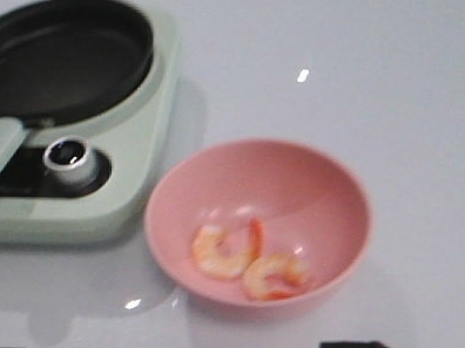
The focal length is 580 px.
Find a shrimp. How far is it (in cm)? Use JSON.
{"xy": [274, 278], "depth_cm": 36.5}
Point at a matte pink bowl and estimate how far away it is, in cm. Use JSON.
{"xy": [310, 203], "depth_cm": 37.9}
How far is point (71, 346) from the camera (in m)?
0.38
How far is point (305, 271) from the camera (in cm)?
36.2
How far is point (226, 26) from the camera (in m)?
0.58
